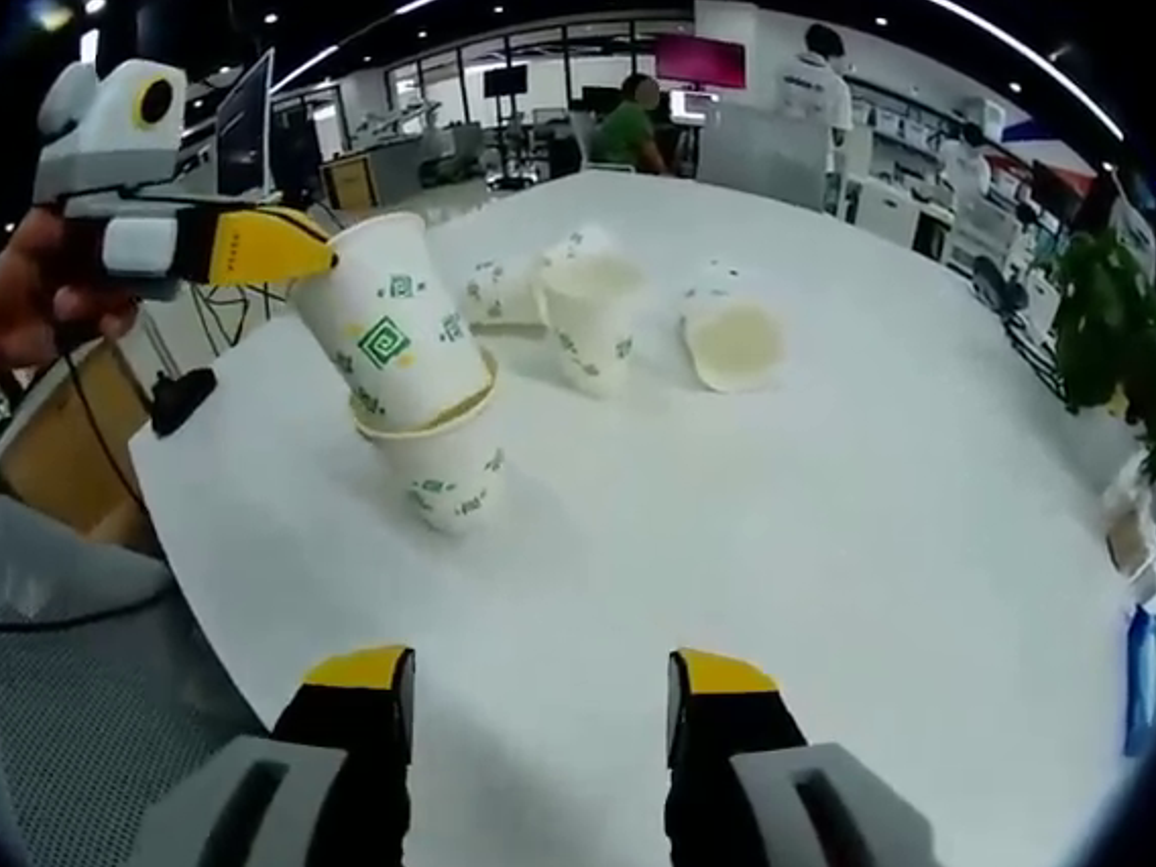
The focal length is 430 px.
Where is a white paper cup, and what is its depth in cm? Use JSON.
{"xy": [597, 290], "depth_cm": 26.5}
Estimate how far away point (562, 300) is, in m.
0.259
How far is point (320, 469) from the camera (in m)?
0.279
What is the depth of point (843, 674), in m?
0.150
